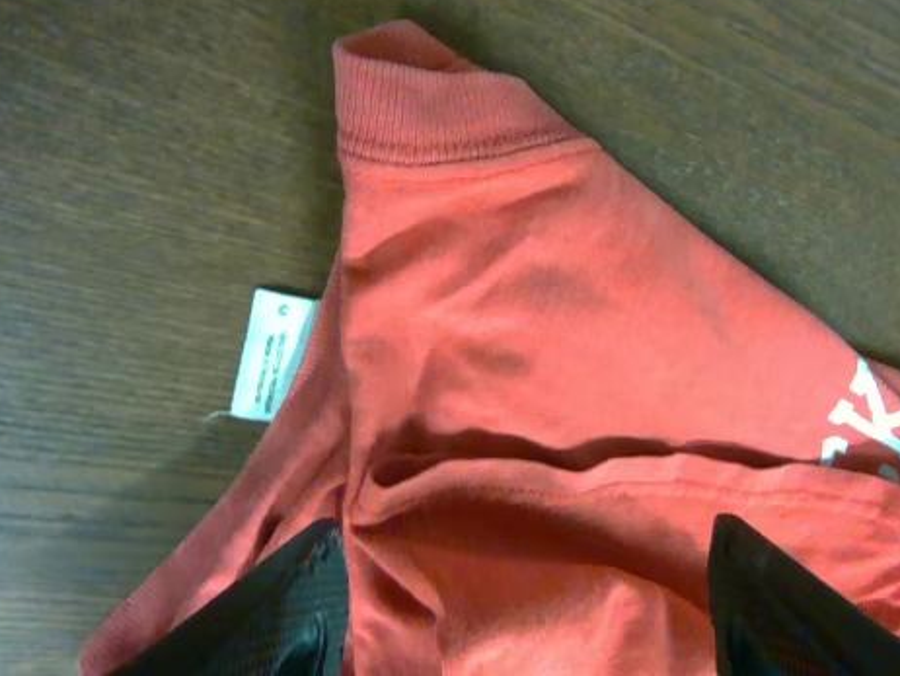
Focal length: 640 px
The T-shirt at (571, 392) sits 7.8 cm from the gripper's fingertips.
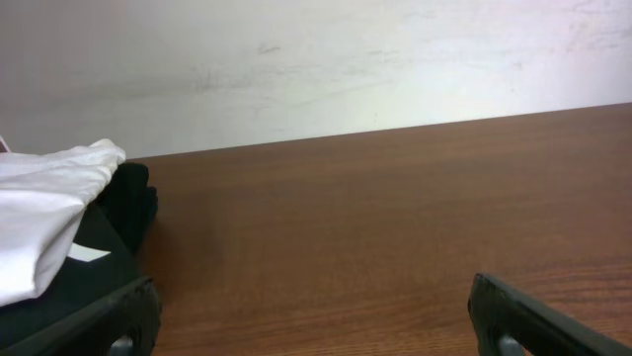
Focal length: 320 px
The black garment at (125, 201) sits 32.8 cm from the gripper's fingertips.
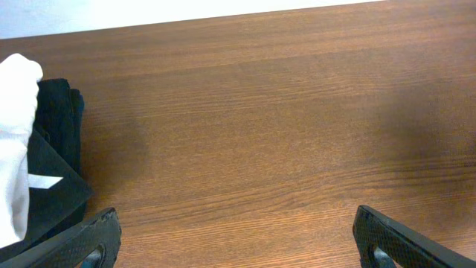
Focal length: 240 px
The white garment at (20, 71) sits 35.2 cm from the gripper's fingertips.
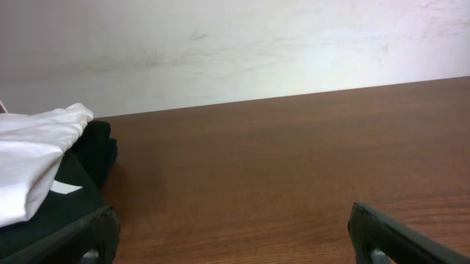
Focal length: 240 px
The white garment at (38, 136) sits 32.4 cm from the gripper's fingertips.
